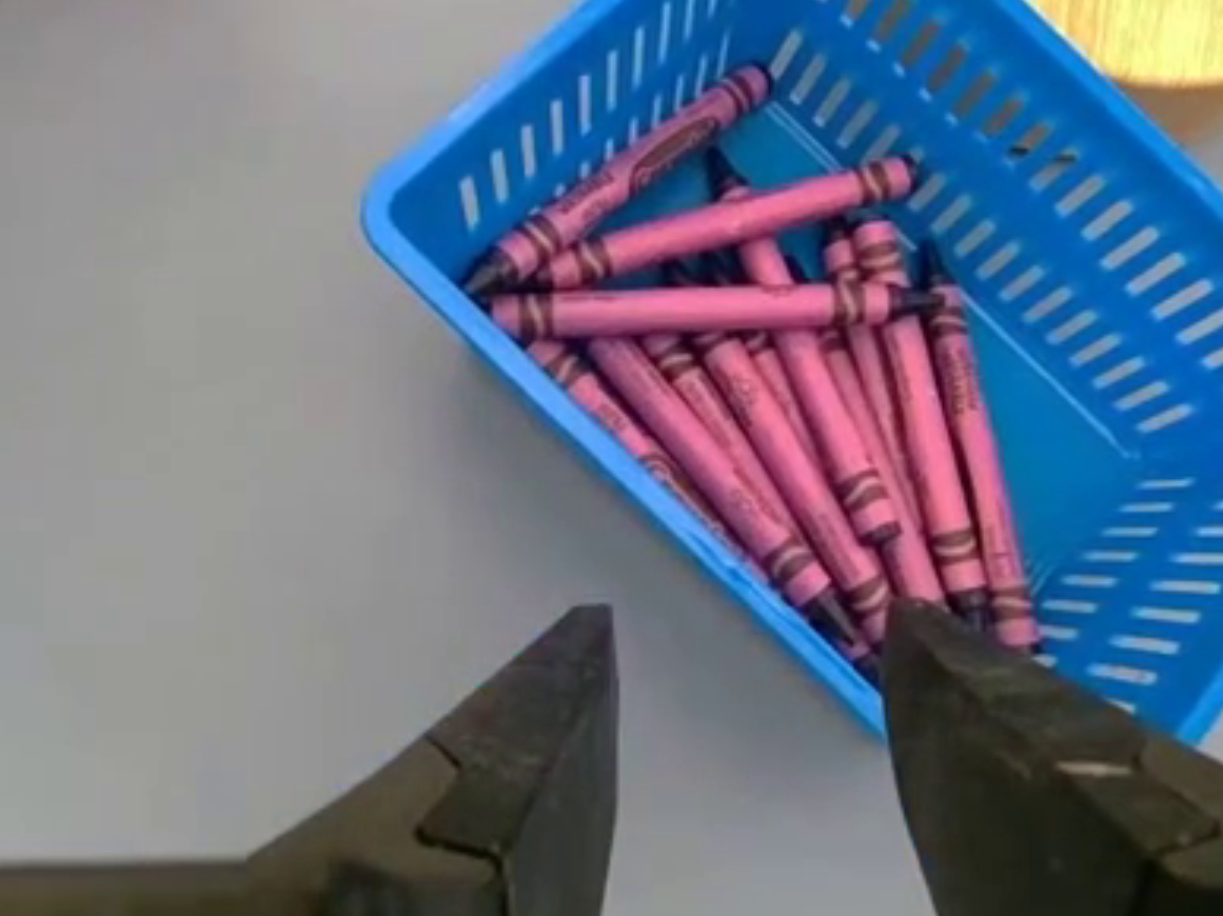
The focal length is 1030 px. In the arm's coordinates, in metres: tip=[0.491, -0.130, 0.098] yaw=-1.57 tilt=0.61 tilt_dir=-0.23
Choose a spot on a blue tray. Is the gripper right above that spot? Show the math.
Blue tray: at (1126, 399)
Spot straight below the gripper: (624, 696)
Offset right in the picture ≈ 0.107 m
Offset up in the picture ≈ 0.063 m
Picture right, in the arm's axes = (cos(yaw), sin(yaw)) = (cos(-1.57), sin(-1.57)) = (0.001, -1.000)
Picture up, in the arm's axes = (-sin(yaw), cos(yaw)) = (1.000, 0.001)
Move = offset right × picture right + offset up × picture up = 0.107 × (0.001, -1.000) + 0.063 × (1.000, 0.001) = (0.063, -0.107) m
Target = tip + move = (0.491, -0.130) + (0.063, -0.107) = (0.554, -0.237) m
Distance to move = √(0.063² + (-0.107)²) = 0.124 m
Lined up (within 0.02 m)? 0.124 ≥ 0.02, so no
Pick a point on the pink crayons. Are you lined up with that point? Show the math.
Pink crayons: at (782, 367)
Spot straight below the gripper: (624, 696)
Offset right in the picture ≈ 0.030 m
Offset up in the picture ≈ 0.065 m
Picture right, in the arm's axes = (cos(yaw), sin(yaw)) = (cos(-1.57), sin(-1.57)) = (0.001, -1.000)
Picture up, in the arm's axes = (-sin(yaw), cos(yaw)) = (1.000, 0.001)
Move = offset right × picture right + offset up × picture up = 0.030 × (0.001, -1.000) + 0.065 × (1.000, 0.001) = (0.065, -0.030) m
Target = tip + move = (0.491, -0.130) + (0.065, -0.030) = (0.556, -0.160) m
Distance to move = √(0.065² + (-0.030)²) = 0.072 m
Lined up (within 0.02 m)? 0.072 ≥ 0.02, so no
